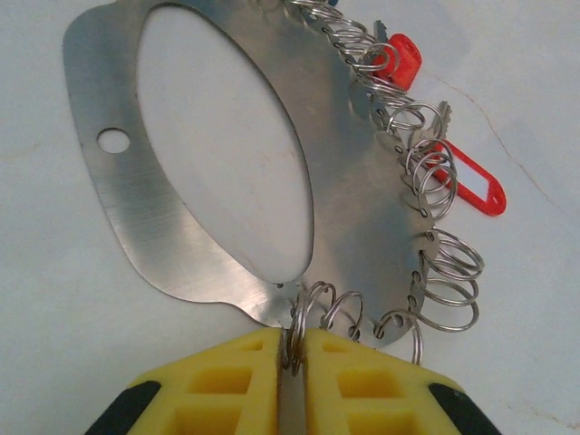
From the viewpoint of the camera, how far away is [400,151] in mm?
154

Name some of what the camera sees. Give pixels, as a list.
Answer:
- keyring (358, 181)
- small ring (296, 315)

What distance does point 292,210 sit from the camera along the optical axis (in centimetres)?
12.2

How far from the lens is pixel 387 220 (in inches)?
5.30

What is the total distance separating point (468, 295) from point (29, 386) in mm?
136

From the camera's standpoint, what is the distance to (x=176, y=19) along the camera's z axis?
13.8cm

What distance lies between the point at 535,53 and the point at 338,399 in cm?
31.0

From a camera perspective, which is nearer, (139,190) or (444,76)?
(139,190)

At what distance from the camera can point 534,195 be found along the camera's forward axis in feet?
0.605

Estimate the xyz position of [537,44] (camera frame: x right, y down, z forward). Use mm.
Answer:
(193, -133, 272)

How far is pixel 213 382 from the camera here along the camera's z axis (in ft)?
0.239

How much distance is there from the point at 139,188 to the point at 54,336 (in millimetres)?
44

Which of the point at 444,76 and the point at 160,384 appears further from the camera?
the point at 444,76

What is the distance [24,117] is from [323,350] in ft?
0.339

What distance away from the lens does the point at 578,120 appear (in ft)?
0.800

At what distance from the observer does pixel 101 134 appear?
107 mm

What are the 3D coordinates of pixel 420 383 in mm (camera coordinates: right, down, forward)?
(24, 30, 65)

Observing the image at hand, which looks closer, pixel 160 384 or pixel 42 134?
pixel 160 384
